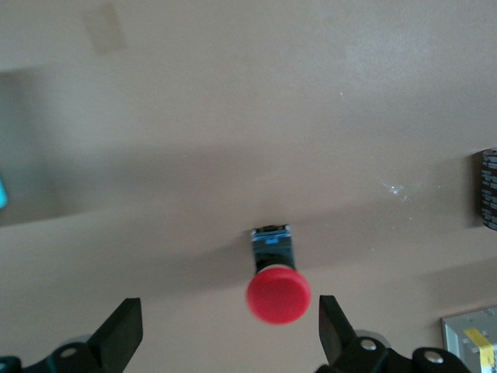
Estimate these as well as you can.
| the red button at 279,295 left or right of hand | Right. |
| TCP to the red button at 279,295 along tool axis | 2.3 centimetres. |
